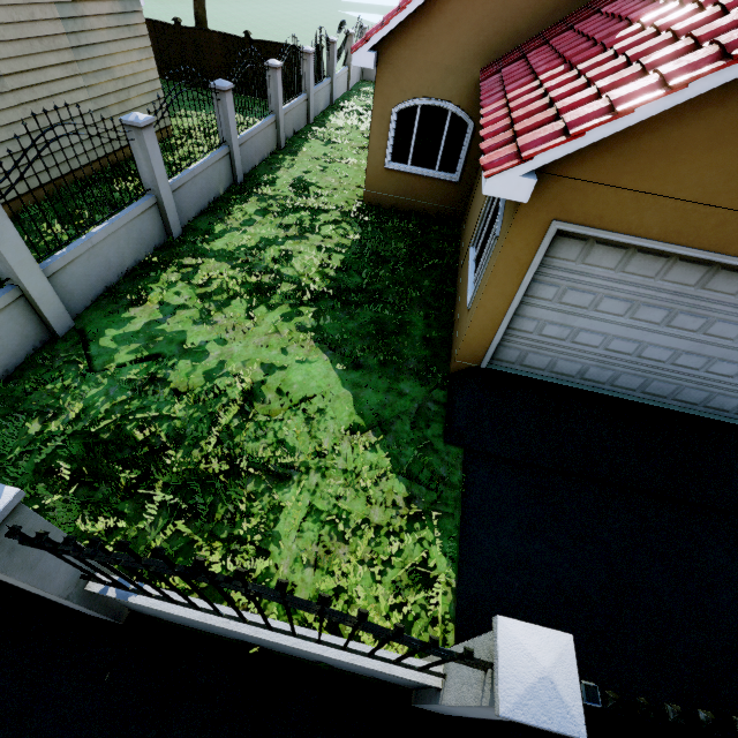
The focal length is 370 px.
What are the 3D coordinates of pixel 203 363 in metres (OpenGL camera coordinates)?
(-2.70, 0.08, -6.01)

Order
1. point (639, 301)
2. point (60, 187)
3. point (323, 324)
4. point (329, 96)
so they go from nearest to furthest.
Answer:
1. point (639, 301)
2. point (323, 324)
3. point (60, 187)
4. point (329, 96)

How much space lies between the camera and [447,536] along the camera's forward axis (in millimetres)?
4715

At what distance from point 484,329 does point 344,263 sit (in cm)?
414

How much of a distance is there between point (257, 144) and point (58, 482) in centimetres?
1081

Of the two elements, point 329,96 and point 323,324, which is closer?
point 323,324

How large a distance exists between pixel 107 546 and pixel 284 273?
568 cm

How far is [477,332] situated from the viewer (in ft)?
18.8

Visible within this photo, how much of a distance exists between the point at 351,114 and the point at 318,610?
1903 centimetres

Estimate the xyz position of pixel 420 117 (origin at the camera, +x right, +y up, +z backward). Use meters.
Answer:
(1.25, 6.12, -8.96)

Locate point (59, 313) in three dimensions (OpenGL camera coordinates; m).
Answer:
(-5.03, 0.91, -6.00)

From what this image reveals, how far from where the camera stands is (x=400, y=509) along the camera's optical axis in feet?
16.0

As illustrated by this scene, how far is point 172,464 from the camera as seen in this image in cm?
484

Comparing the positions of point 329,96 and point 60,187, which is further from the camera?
point 329,96

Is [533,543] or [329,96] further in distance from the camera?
[329,96]

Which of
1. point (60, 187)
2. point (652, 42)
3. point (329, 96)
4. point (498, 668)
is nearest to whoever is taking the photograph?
point (498, 668)

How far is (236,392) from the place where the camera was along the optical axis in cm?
579

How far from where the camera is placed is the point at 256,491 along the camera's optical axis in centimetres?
482

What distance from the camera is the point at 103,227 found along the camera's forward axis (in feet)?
21.7

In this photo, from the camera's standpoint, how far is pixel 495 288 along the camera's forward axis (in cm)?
512

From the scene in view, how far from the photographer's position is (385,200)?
34.5 ft

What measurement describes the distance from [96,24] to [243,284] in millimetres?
8074

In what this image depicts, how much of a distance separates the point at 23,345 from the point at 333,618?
6.52m
